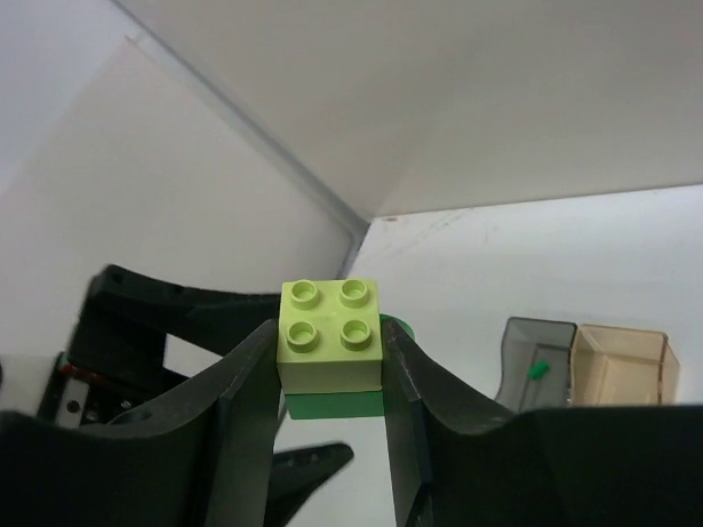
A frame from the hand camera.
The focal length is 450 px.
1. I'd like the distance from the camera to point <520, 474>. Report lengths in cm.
4 centimetres
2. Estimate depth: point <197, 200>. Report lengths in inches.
32 inches
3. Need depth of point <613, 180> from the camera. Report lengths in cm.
57 centimetres
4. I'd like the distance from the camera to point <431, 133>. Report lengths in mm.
642 millimetres
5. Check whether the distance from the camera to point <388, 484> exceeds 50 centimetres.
yes
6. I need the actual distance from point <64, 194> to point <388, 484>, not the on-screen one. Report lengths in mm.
626 millimetres
